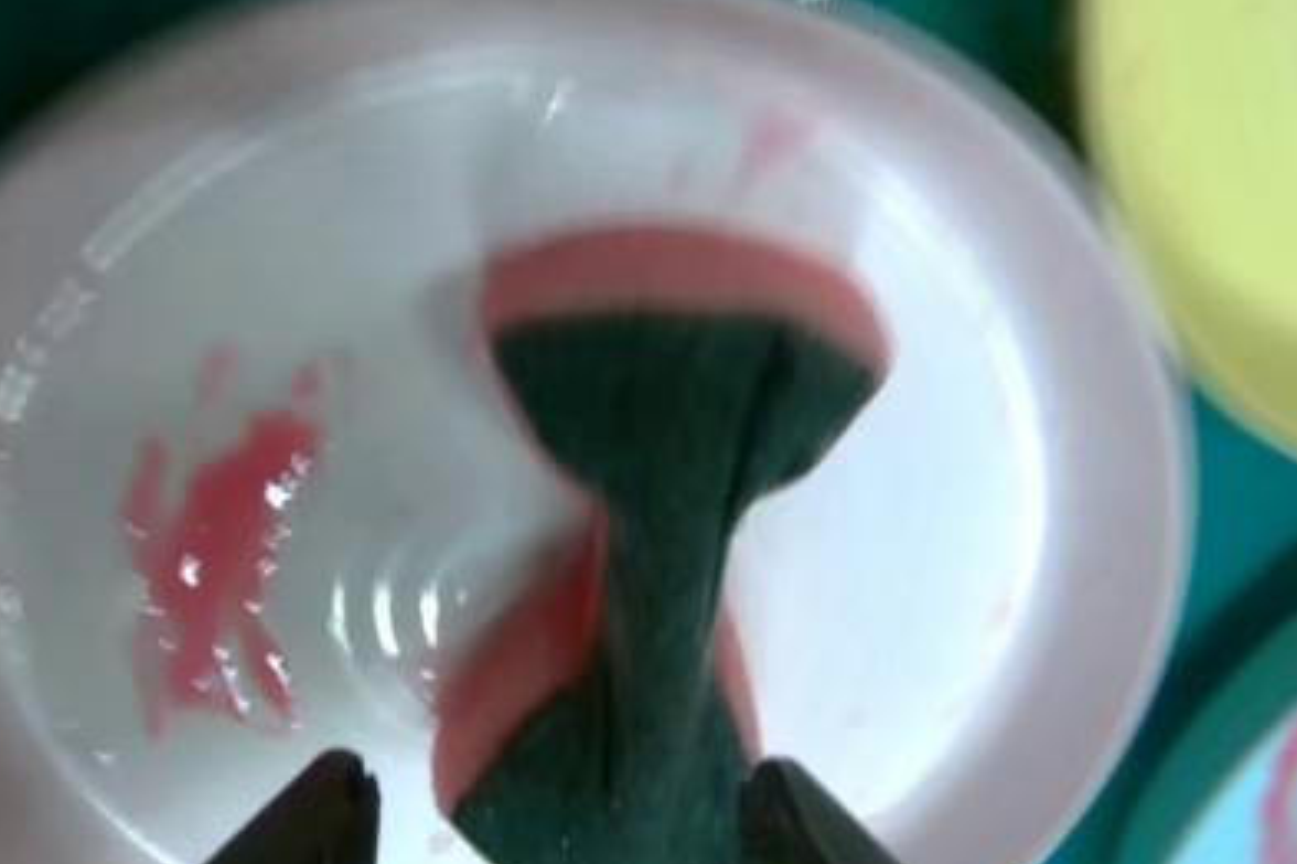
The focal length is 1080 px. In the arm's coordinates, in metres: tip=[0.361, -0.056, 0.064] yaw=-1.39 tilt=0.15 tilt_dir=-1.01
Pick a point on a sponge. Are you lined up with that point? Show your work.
Sponge: at (636, 590)
Spot straight below the gripper: (490, 477)
Error right in the image ~ 0.016 m
Error up in the image ~ -0.002 m
Image right, in the arm's axes = (cos(yaw), sin(yaw)) = (cos(-1.39), sin(-1.39)) = (0.180, -0.984)
Image up, in the arm's axes = (-sin(yaw), cos(yaw)) = (0.984, 0.180)
Move = error right * image right + error up * image up = 0.016 * (0.180, -0.984) + (-0.002) * (0.984, 0.180) = (0.001, -0.016) m
Goal = tip + move = (0.361, -0.056) + (0.001, -0.016) = (0.362, -0.072) m
Distance to move = sqrt(0.001**2 + (-0.016)**2) = 0.016 m
Lined up (within 0.02 m)? 0.016 < 0.02, so yes
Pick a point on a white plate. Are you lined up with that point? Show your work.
White plate: at (160, 259)
Spot straight below the gripper: (490, 477)
Error right in the image ~ -0.041 m
Error up in the image ~ 0.035 m
Image right, in the arm's axes = (cos(yaw), sin(yaw)) = (cos(-1.39), sin(-1.39)) = (0.180, -0.984)
Image up, in the arm's axes = (-sin(yaw), cos(yaw)) = (0.984, 0.180)
Move = error right * image right + error up * image up = -0.041 * (0.180, -0.984) + 0.035 * (0.984, 0.180) = (0.027, 0.047) m
Goal = tip + move = (0.361, -0.056) + (0.027, 0.047) = (0.388, -0.009) m
Distance to move = sqrt(0.027**2 + 0.047**2) = 0.054 m
Lined up (within 0.02 m)? 0.054 >= 0.02, so no
